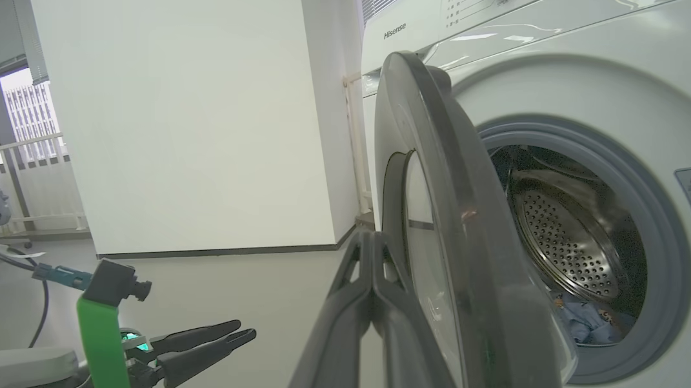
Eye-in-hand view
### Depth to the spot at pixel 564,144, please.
~28.1 centimetres.

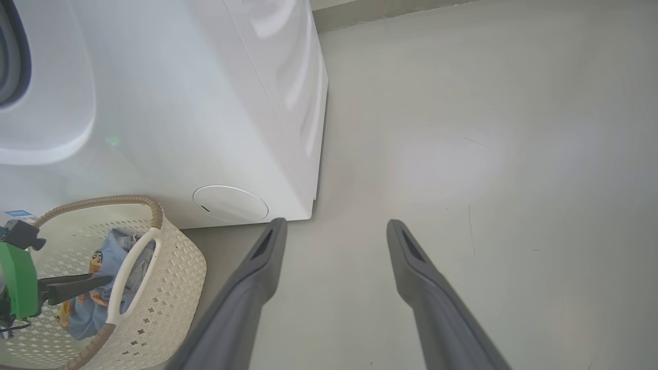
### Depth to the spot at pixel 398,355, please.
~28.5 centimetres.

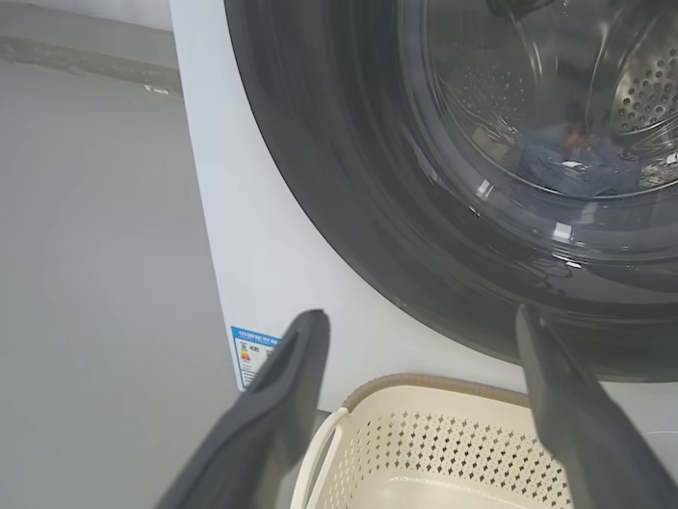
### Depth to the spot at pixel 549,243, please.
~32.8 centimetres.

